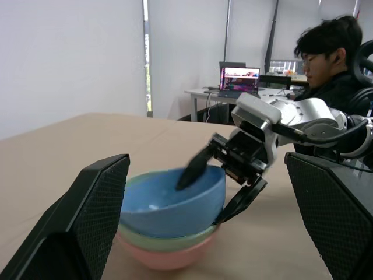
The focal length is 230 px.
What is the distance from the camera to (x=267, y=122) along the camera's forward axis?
0.754ft

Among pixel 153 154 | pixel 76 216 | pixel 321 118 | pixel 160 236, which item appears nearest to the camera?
pixel 76 216

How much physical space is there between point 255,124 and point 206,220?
0.351ft

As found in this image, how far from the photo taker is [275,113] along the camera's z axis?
23.0 centimetres

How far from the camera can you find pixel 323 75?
0.92 metres

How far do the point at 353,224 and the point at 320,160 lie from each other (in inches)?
1.12

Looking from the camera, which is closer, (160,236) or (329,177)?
(329,177)

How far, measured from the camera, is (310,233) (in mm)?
86

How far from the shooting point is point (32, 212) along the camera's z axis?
343 mm

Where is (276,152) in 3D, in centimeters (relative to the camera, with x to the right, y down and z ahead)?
(10.2, 1.4, 26.2)

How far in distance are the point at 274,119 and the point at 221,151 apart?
7.1cm

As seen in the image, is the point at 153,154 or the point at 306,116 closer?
the point at 306,116

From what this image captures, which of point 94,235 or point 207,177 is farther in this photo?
point 207,177

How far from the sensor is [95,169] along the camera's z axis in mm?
73

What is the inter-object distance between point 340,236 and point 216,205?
16.4 centimetres

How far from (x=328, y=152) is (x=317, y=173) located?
0.31 metres

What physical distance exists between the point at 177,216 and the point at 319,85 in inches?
37.95

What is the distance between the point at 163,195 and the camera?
28.0 centimetres

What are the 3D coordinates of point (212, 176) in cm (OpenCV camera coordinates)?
(3.1, 4.1, 26.8)

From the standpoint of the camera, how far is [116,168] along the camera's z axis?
0.288 feet

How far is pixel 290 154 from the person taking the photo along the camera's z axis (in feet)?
0.33

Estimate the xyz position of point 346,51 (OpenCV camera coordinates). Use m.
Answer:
(0.619, -0.347, 0.880)

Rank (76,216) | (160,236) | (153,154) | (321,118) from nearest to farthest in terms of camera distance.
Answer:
(76,216) → (160,236) → (321,118) → (153,154)
